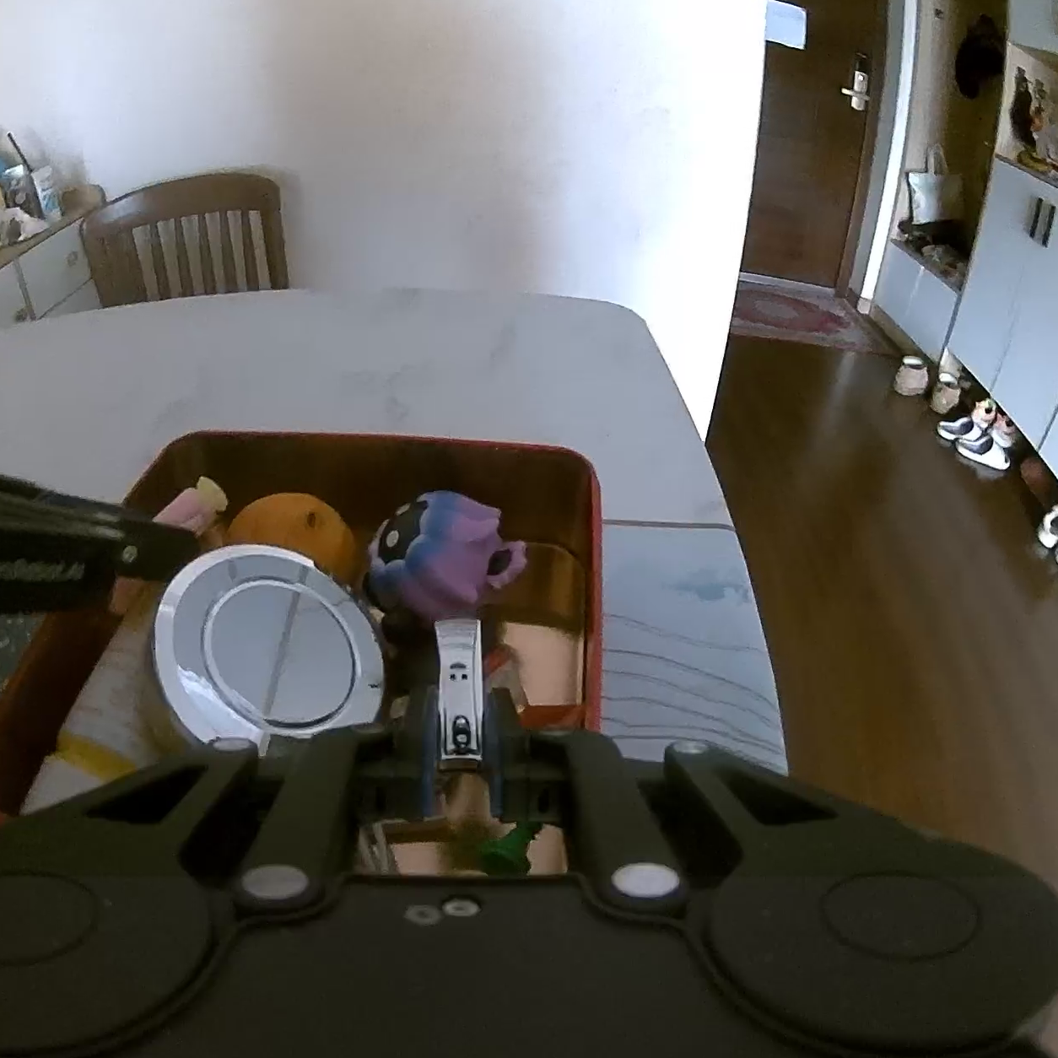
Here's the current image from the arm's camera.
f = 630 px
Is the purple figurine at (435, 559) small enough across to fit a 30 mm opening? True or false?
False

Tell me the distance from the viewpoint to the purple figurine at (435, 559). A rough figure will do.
~0.22 m

